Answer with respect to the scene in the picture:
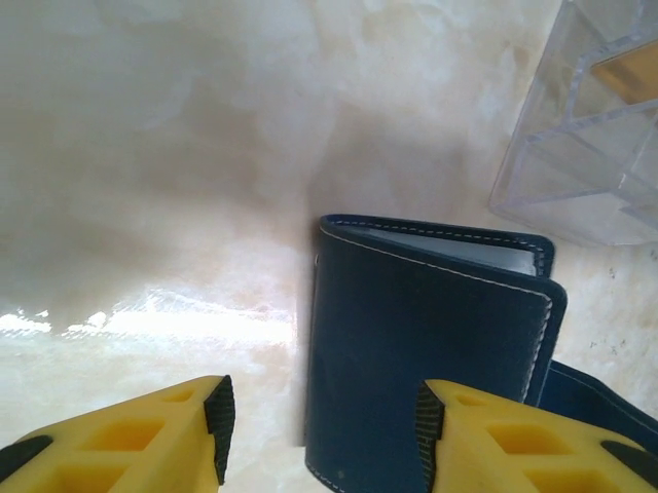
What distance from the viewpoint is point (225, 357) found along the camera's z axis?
0.142 meters

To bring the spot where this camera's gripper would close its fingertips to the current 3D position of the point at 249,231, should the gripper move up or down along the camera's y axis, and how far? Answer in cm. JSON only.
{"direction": "up", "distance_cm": 4.0}

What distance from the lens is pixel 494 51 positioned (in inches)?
6.29

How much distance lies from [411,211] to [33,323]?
0.434 ft

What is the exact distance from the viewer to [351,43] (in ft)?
0.428

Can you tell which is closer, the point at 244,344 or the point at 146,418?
the point at 146,418

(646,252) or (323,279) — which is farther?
(646,252)

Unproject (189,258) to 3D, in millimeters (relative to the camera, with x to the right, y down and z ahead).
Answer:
(-41, 3, 126)

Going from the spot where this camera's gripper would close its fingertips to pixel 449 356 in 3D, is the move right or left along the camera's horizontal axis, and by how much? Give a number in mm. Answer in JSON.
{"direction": "right", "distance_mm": 36}

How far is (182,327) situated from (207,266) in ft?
0.071

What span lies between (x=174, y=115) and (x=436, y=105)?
96 mm

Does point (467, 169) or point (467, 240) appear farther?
point (467, 169)

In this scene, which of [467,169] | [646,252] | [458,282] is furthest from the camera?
[646,252]

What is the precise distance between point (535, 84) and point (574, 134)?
0.041 metres

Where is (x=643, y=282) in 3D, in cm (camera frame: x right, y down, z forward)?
(23.3, 2.4, 29.0)

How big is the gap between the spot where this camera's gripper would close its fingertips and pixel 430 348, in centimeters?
4.1

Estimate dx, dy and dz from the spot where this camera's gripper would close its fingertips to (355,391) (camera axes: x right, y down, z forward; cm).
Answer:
(1.1, 1.5, 4.6)

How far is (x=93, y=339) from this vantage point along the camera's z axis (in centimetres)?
11.9

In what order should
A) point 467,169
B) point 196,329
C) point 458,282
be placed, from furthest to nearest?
point 467,169, point 196,329, point 458,282

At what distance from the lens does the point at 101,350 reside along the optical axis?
0.121m

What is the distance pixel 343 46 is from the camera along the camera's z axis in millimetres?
130

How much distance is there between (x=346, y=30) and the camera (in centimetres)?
12.8

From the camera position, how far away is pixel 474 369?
0.113 metres

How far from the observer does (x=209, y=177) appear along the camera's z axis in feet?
0.399

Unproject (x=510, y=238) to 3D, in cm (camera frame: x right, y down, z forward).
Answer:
(5.9, -0.4, 12.7)

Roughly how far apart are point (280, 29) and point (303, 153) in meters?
0.037

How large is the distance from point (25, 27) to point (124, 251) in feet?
0.190
